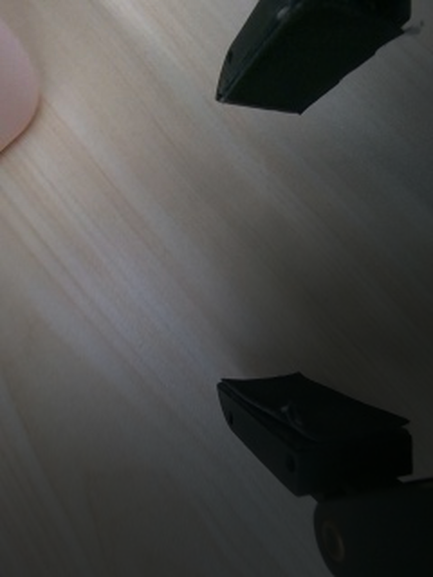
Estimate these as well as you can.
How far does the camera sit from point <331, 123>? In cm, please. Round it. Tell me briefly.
Somewhere near 13 centimetres.
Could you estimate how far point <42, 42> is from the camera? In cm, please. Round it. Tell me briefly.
Roughly 15 centimetres.
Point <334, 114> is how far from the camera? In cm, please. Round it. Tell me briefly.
Looks like 13 centimetres.
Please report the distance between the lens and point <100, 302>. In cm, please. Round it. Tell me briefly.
Estimated at 13 centimetres.
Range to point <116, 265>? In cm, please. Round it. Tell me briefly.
13 centimetres from the camera.
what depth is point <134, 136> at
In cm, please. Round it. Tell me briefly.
14 centimetres or so.
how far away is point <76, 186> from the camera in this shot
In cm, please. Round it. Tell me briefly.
About 14 centimetres.
